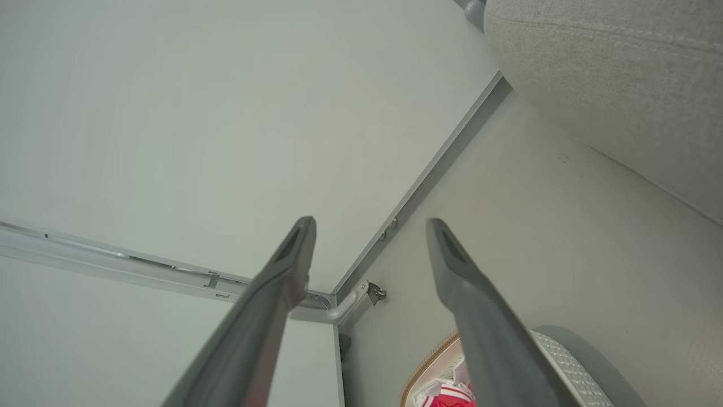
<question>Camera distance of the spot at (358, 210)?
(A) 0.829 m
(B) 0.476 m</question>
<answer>(A) 0.829 m</answer>
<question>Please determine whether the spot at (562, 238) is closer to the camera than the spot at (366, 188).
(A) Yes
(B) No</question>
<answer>(A) Yes</answer>
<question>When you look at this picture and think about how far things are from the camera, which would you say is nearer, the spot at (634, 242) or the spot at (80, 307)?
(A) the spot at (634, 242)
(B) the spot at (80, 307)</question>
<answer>(A) the spot at (634, 242)</answer>
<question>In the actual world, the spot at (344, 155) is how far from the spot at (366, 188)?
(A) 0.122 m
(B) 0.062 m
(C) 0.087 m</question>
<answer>(A) 0.122 m</answer>
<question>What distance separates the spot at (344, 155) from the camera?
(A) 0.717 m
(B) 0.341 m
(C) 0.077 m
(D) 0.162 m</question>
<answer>(A) 0.717 m</answer>
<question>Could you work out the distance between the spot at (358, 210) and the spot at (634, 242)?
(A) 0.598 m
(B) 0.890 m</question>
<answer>(A) 0.598 m</answer>
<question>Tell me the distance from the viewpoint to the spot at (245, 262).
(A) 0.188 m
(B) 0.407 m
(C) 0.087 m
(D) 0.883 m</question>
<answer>(D) 0.883 m</answer>
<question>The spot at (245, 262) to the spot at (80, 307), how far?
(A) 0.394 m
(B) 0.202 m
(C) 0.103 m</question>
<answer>(A) 0.394 m</answer>
